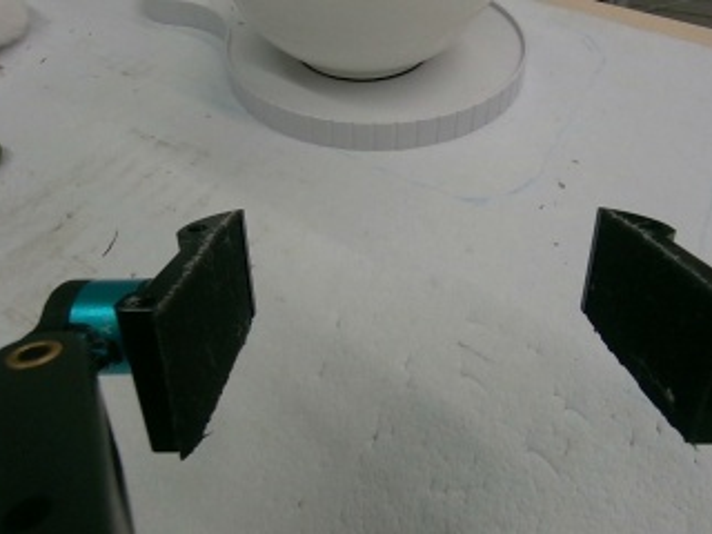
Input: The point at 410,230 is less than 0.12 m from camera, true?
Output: No.
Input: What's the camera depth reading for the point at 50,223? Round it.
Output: 0.21 m.
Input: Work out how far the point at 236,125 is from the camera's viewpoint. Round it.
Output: 0.24 m.
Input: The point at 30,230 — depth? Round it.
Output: 0.20 m.
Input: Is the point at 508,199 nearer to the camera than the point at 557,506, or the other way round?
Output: The point at 557,506.
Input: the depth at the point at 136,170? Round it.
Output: 0.23 m.
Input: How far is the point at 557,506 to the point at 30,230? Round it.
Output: 0.22 m.
